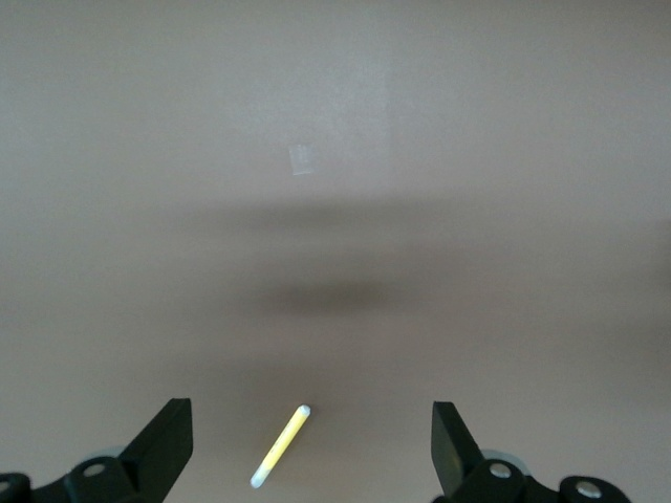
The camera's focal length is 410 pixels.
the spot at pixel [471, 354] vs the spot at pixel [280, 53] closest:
The spot at pixel [280, 53].
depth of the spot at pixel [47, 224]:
44.3 centimetres.
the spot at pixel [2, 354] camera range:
48.5 centimetres.
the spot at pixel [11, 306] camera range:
46.8 centimetres.
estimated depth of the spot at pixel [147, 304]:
46.8 centimetres.
